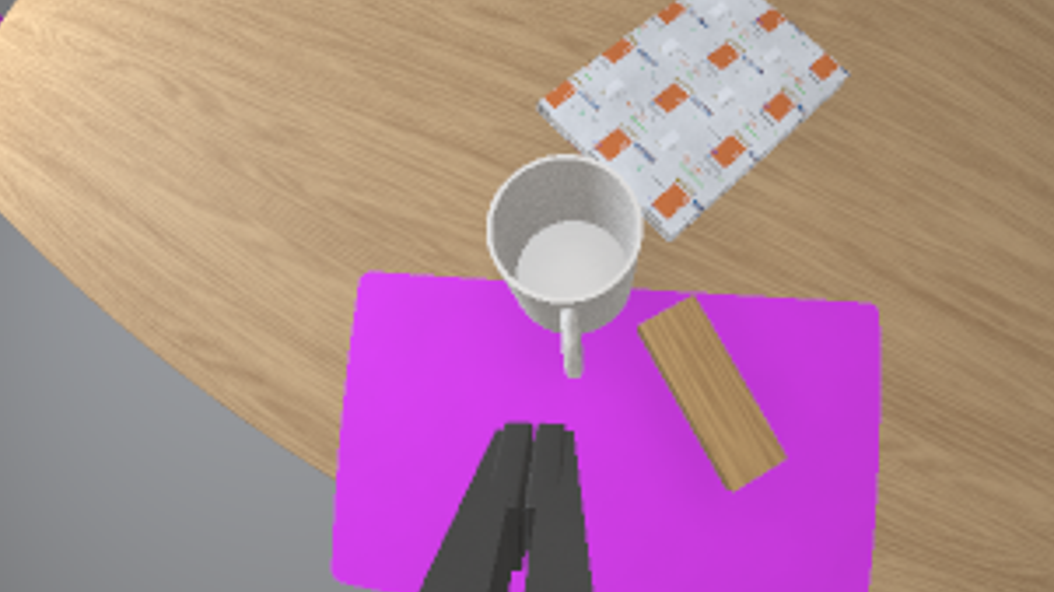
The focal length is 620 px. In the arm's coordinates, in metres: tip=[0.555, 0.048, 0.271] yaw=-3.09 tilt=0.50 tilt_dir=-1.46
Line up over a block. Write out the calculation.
Block: at (712, 394)
Where the gripper would land: (580, 435)
Gap right in the picture ≈ 0.089 m
Gap up in the picture ≈ 0.028 m
Picture right, in the arm's axes = (cos(yaw), sin(yaw)) = (cos(-3.09), sin(-3.09)) = (-0.999, -0.052)
Picture up, in the arm's axes = (-sin(yaw), cos(yaw)) = (0.052, -0.999)
Move = gap right × picture right + gap up × picture up = 0.089 × (-0.999, -0.052) + 0.028 × (0.052, -0.999) = (-0.087, -0.033) m
New position = tip + move = (0.555, 0.048) + (-0.087, -0.033) = (0.468, 0.015) m
Length of the move = √((-0.087)² + (-0.033)²) = 0.093 m
Lined up before moving (within 0.02 m)? 0.093 ≥ 0.02, so no
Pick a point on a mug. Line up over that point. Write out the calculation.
Mug: at (565, 246)
Where the gripper would land: (580, 435)
Gap right in the picture ≈ -0.014 m
Gap up in the picture ≈ 0.137 m
Picture right, in the arm's axes = (cos(yaw), sin(yaw)) = (cos(-3.09), sin(-3.09)) = (-0.999, -0.052)
Picture up, in the arm's axes = (-sin(yaw), cos(yaw)) = (0.052, -0.999)
Move = gap right × picture right + gap up × picture up = -0.014 × (-0.999, -0.052) + 0.137 × (0.052, -0.999) = (0.021, -0.136) m
New position = tip + move = (0.555, 0.048) + (0.021, -0.136) = (0.576, -0.088) m
Length of the move = √(0.021² + (-0.136)²) = 0.138 m
Lined up before moving (within 0.02 m)? 0.138 ≥ 0.02, so no
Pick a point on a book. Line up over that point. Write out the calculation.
Book: at (695, 99)
Where the gripper would land: (580, 435)
Gap right in the picture ≈ 0.086 m
Gap up in the picture ≈ 0.257 m
Picture right, in the arm's axes = (cos(yaw), sin(yaw)) = (cos(-3.09), sin(-3.09)) = (-0.999, -0.052)
Picture up, in the arm's axes = (-sin(yaw), cos(yaw)) = (0.052, -0.999)
Move = gap right × picture right + gap up × picture up = 0.086 × (-0.999, -0.052) + 0.257 × (0.052, -0.999) = (-0.073, -0.261) m
New position = tip + move = (0.555, 0.048) + (-0.073, -0.261) = (0.482, -0.213) m
Length of the move = √((-0.073)² + (-0.261)²) = 0.271 m
Lined up before moving (within 0.02 m)? 0.271 ≥ 0.02, so no
